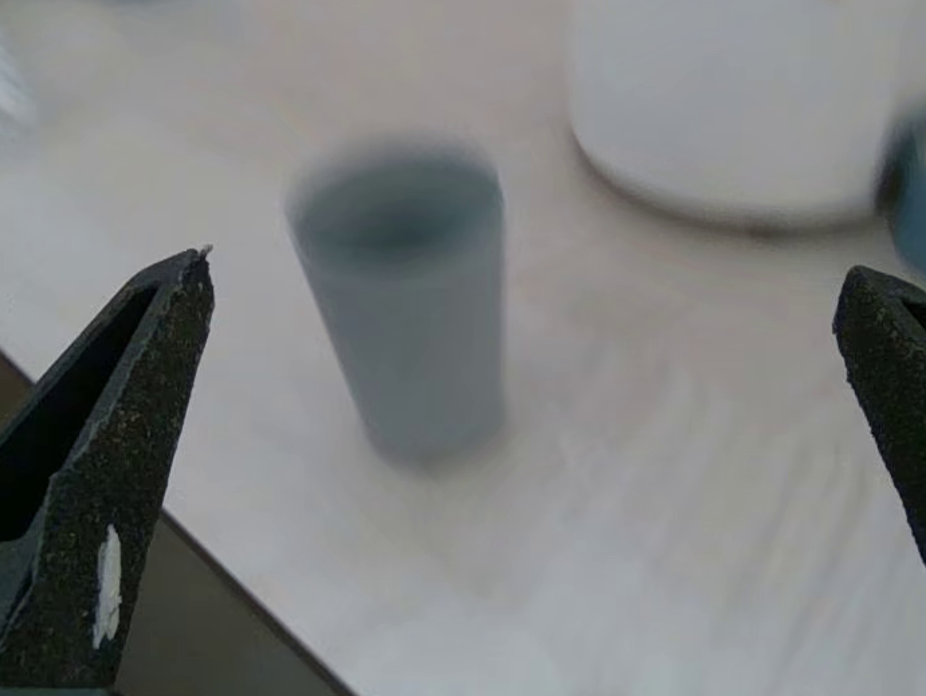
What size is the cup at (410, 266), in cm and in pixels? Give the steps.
Real size ≈ 12.9 cm
Endpoints: (378, 147), (462, 453)
Size in pixels = √((462 - 378)² + (453 - 147)²) = 317 px
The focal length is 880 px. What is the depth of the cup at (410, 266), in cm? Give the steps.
Distance from the camera = focal length · real size / size in pixels = 880 · 12.9 / 317 = 35.8 cm
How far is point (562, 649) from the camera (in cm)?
29.9
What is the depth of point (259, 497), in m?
0.360
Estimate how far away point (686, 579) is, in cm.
31.3
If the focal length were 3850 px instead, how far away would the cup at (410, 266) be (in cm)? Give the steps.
Distance from the camera = focal length · real size / size in pixels = 3850 · 12.9 / 317 = 156.7 cm
